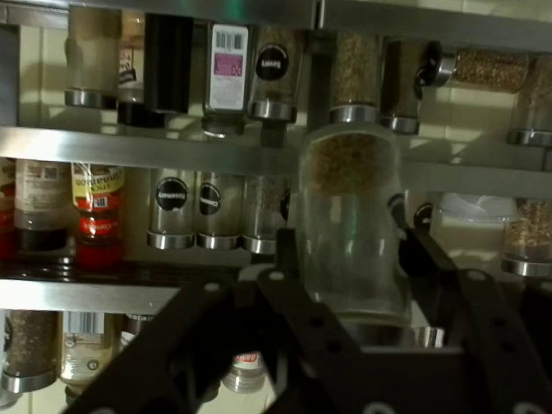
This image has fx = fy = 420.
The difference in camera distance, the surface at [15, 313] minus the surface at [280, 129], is -0.079m.
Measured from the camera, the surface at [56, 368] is 0.366m away.
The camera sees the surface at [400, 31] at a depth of 0.352m.
